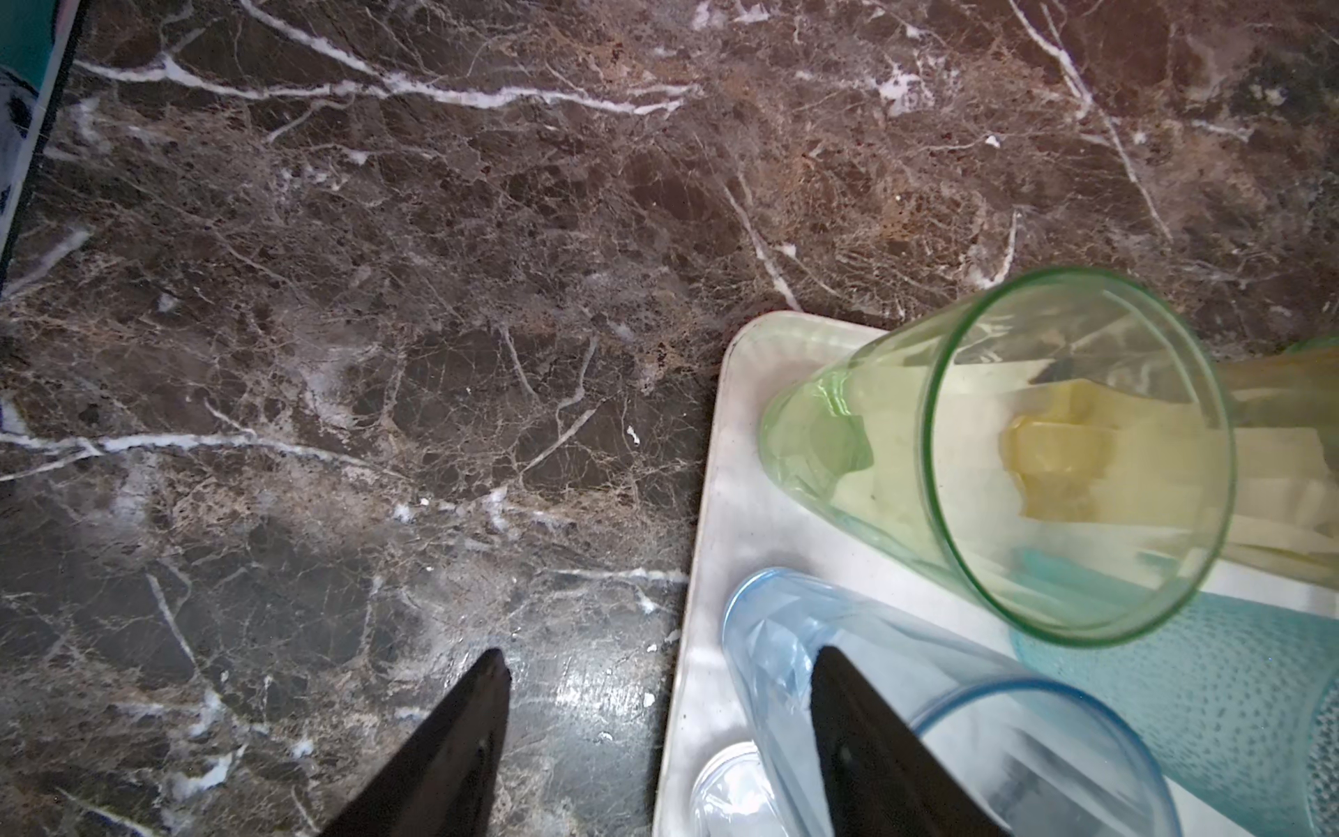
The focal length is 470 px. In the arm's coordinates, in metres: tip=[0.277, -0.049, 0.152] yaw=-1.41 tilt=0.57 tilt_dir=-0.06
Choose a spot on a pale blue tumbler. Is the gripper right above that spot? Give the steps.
Pale blue tumbler: at (973, 690)
Where the gripper would land: (612, 541)
Gap right in the picture ≈ 0.072 m
Gap up in the picture ≈ -0.009 m
Picture right, in the arm's axes = (cos(yaw), sin(yaw)) = (cos(-1.41), sin(-1.41)) = (0.160, -0.987)
Picture up, in the arm's axes = (-sin(yaw), cos(yaw)) = (0.987, 0.160)
Move = gap right × picture right + gap up × picture up = 0.072 × (0.160, -0.987) + (-0.009) × (0.987, 0.160) = (0.003, -0.073) m
Target = tip + move = (0.277, -0.049) + (0.003, -0.073) = (0.280, -0.122) m
Length of the move = √(0.003² + (-0.073)²) = 0.073 m
Lined up (within 0.02 m)? 0.073 ≥ 0.02, so no
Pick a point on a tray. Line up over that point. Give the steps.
Tray: at (755, 530)
Where the gripper would land: (612, 541)
Gap right in the picture ≈ 0.072 m
Gap up in the picture ≈ 0.003 m
Picture right, in the arm's axes = (cos(yaw), sin(yaw)) = (cos(-1.41), sin(-1.41)) = (0.160, -0.987)
Picture up, in the arm's axes = (-sin(yaw), cos(yaw)) = (0.987, 0.160)
Move = gap right × picture right + gap up × picture up = 0.072 × (0.160, -0.987) + 0.003 × (0.987, 0.160) = (0.014, -0.071) m
Target = tip + move = (0.277, -0.049) + (0.014, -0.071) = (0.291, -0.120) m
Length of the move = √(0.014² + (-0.071)²) = 0.072 m
Lined up before the move (within 0.02 m)? 0.072 ≥ 0.02, so no
